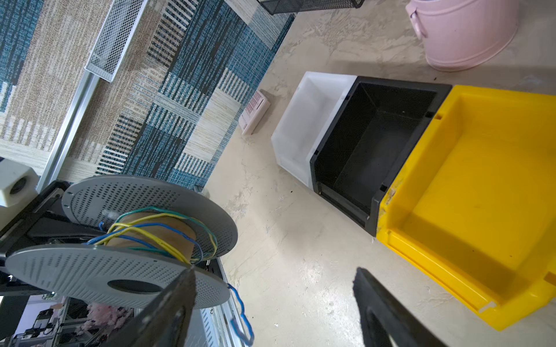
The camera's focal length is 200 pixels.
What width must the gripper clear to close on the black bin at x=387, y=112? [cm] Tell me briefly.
Best guess: 11.5 centimeters.

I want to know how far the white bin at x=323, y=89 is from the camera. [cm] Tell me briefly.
About 39.5 centimeters from the camera.

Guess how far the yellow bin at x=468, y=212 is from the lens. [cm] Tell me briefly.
I'd estimate 22.6 centimeters.

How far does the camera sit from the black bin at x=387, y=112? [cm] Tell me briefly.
Its depth is about 32.7 centimeters.

